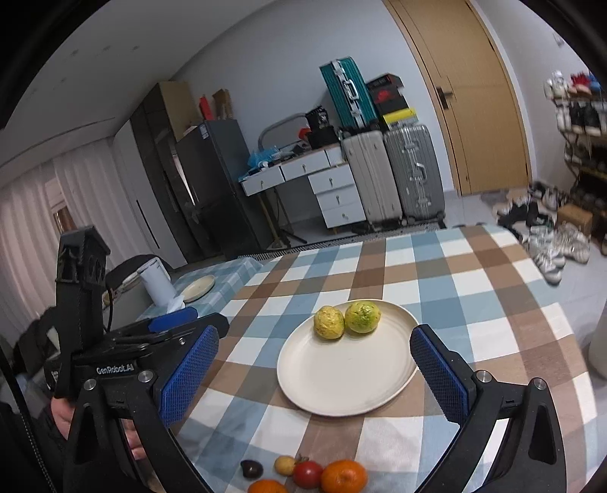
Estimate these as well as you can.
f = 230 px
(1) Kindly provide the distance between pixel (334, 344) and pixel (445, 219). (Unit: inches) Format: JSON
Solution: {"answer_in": 67.6}
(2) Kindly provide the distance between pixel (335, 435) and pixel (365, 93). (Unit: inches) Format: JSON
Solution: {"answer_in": 74.7}
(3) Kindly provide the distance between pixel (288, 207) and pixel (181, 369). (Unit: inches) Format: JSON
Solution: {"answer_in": 98.5}
